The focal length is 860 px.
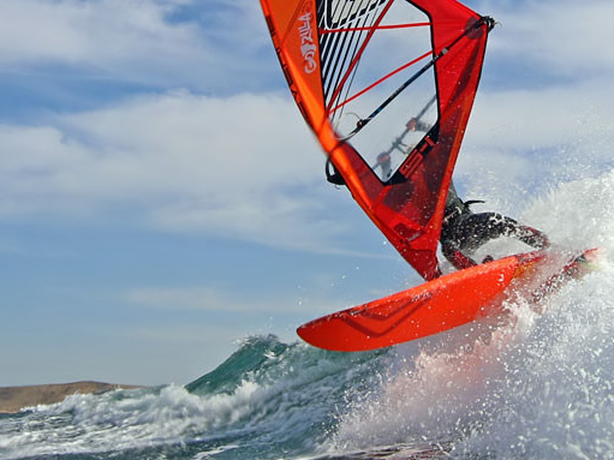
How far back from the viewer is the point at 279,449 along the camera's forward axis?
879 centimetres

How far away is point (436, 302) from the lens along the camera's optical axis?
877cm

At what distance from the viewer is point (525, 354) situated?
7747mm

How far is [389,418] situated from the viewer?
28.7ft

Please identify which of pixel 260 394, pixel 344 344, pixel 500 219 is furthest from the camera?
pixel 260 394

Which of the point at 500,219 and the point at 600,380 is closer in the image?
the point at 600,380

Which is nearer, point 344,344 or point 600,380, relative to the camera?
point 600,380

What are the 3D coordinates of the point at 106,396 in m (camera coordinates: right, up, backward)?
(-3.78, -3.16, -16.30)

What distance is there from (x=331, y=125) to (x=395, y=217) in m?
1.38

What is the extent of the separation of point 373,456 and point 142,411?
664 cm

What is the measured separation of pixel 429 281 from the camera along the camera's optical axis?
9499mm

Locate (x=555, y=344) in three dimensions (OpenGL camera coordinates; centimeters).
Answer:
(214, -98, -728)

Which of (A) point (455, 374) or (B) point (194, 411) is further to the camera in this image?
(B) point (194, 411)

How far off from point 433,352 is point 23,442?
5.47m

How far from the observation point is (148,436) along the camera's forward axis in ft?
36.0

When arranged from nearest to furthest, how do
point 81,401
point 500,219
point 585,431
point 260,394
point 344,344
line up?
point 585,431
point 344,344
point 500,219
point 260,394
point 81,401

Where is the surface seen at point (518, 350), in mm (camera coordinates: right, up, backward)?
(2000, -1134, -8025)

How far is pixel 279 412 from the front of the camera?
11.1m

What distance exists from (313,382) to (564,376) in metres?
5.53

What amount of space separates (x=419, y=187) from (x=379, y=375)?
234 cm

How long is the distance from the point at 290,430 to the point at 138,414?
4.06m

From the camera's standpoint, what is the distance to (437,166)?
10048 mm

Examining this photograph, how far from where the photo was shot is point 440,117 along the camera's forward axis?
10216 mm
